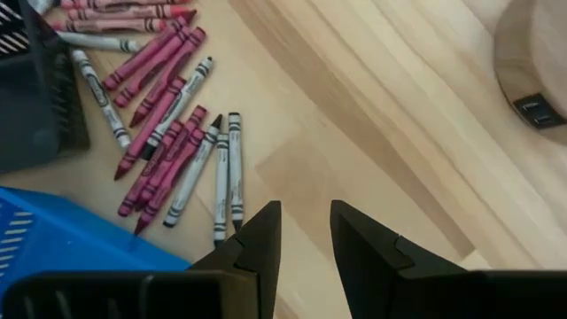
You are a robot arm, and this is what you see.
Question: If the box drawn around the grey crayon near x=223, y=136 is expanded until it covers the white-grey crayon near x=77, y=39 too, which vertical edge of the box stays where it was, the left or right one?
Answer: right

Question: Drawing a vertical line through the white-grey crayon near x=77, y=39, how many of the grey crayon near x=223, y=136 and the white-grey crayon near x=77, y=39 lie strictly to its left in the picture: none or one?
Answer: none

